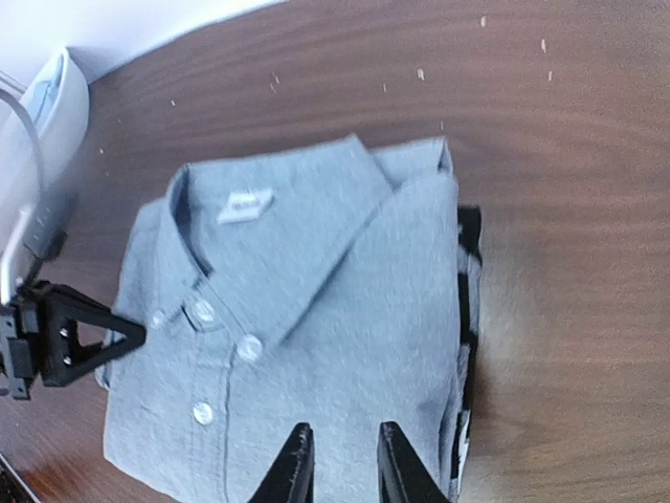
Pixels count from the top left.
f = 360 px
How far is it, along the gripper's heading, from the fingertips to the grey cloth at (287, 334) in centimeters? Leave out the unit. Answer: 7.4
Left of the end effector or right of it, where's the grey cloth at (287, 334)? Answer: left
